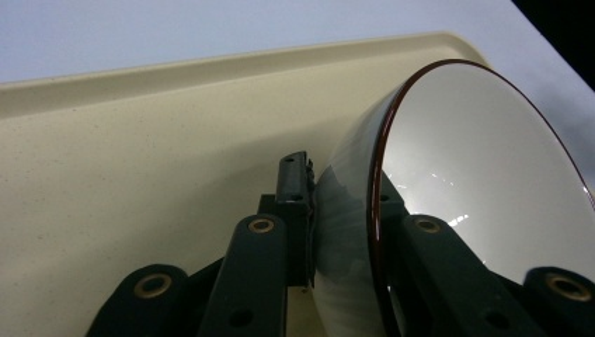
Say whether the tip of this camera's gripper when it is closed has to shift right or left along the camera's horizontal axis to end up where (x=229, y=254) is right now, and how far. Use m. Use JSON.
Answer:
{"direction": "left", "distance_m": 0.024}

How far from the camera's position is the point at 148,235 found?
120mm

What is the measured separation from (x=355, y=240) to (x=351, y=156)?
0.026 meters

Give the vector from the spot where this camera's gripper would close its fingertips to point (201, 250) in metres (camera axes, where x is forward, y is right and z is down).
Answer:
(0.011, -0.049, 0.026)

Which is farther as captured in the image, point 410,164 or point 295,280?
point 410,164

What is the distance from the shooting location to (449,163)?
0.575 ft

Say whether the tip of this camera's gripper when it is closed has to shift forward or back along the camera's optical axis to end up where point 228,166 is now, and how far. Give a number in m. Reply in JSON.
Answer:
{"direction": "forward", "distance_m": 0.032}

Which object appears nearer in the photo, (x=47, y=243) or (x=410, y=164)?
(x=47, y=243)

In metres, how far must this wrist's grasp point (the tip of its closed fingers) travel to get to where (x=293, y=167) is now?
0.020

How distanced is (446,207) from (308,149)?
9.1cm

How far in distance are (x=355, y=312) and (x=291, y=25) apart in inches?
7.68

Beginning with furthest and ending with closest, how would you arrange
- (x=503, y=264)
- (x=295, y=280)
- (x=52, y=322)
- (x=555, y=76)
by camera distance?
(x=555, y=76) → (x=503, y=264) → (x=52, y=322) → (x=295, y=280)

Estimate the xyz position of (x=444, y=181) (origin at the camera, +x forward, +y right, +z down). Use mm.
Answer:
(180, 87, 8)

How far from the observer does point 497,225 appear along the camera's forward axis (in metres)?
0.170

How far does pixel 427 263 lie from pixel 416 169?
12.7 cm

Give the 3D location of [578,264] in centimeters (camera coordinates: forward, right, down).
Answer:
(14.1, 13.1, 4.5)

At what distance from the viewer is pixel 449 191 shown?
0.591ft

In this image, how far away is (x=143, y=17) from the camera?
0.168m

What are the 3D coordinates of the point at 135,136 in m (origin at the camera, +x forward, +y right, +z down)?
(0.135, -0.072, -0.014)

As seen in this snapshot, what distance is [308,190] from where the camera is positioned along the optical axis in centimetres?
9.2

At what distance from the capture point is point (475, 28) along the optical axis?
33.4 cm

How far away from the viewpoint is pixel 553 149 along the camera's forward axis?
0.154m

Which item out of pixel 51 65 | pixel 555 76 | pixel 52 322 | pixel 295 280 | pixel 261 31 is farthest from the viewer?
pixel 555 76

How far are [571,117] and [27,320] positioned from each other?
1.505 feet

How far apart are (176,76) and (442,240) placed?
0.451 ft

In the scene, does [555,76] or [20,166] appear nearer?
[20,166]

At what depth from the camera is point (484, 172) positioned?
171 mm
